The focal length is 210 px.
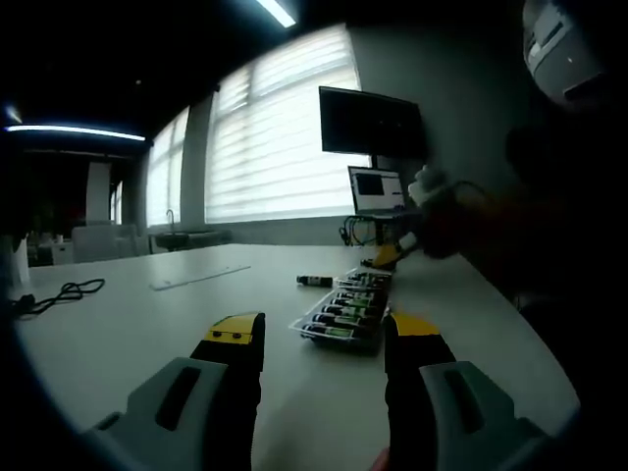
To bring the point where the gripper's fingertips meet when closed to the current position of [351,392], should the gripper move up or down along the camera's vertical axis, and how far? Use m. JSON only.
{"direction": "down", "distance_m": 0.068}

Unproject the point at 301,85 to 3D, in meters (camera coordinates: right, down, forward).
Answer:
(-0.160, -1.302, 1.519)

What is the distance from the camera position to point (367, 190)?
3.349 ft

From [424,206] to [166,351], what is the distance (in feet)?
1.370

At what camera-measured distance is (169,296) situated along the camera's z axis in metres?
0.334

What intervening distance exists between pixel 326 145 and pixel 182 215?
2201 millimetres

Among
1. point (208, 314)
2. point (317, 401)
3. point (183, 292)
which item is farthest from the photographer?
point (183, 292)

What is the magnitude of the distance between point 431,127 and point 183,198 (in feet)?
9.046

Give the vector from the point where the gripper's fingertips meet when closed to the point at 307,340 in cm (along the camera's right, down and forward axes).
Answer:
(-1.1, 7.0, 8.2)

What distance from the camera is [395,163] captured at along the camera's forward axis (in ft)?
3.913

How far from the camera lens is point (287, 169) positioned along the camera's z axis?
1.607m

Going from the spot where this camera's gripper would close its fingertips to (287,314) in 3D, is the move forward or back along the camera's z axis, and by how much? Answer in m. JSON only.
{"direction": "forward", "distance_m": 0.158}

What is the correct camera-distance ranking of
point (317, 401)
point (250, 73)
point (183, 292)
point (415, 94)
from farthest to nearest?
1. point (250, 73)
2. point (415, 94)
3. point (183, 292)
4. point (317, 401)

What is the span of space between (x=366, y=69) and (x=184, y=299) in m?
1.776

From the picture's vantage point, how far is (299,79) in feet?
4.999

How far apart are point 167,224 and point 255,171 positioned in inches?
75.08

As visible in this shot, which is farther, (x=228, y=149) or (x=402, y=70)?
(x=228, y=149)

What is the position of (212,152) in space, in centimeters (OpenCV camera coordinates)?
(-122.1, -90.2, 202.0)

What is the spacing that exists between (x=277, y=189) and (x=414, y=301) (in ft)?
4.991

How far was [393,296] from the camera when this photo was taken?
318 millimetres

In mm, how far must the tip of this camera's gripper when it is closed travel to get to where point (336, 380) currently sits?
72

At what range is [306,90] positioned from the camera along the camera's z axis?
1502mm

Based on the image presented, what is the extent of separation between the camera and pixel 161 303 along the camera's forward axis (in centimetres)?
29.4

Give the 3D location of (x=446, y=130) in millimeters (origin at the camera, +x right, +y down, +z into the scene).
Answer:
(819, -654, 1034)

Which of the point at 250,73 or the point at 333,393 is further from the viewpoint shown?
the point at 250,73

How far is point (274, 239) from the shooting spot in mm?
1667

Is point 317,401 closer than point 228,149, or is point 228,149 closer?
point 317,401
